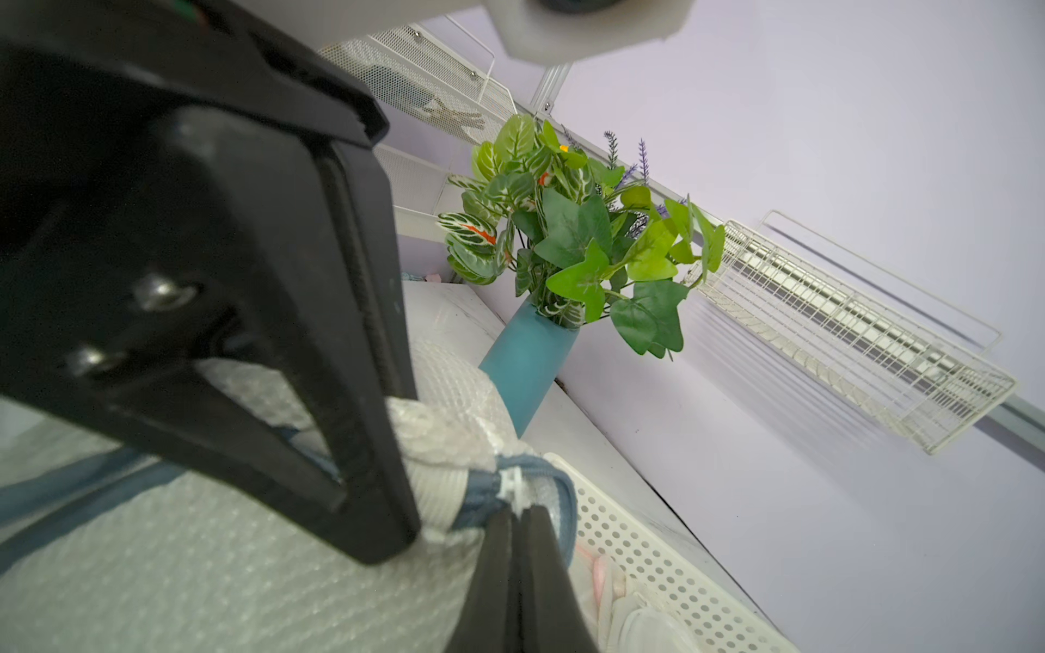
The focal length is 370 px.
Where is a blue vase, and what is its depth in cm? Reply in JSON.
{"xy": [524, 359], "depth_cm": 41.4}
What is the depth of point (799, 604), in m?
0.505
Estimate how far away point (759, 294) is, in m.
0.529
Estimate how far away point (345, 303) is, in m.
0.067
